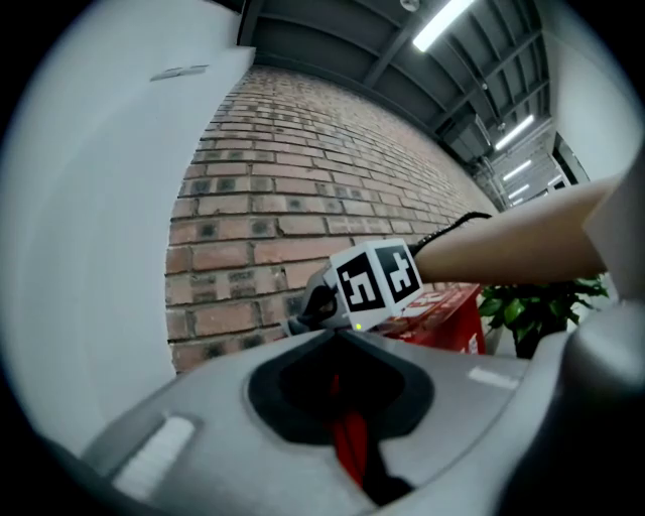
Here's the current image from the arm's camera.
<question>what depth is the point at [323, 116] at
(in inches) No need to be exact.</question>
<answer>About 24 in</answer>
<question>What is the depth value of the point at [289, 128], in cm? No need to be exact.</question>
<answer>About 47 cm</answer>
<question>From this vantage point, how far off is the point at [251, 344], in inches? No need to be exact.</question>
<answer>About 9 in</answer>
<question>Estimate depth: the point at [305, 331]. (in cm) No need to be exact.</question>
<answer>About 22 cm</answer>
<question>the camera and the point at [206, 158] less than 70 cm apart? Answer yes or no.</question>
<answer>Yes</answer>
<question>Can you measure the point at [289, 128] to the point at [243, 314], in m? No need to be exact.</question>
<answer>About 0.64 m</answer>
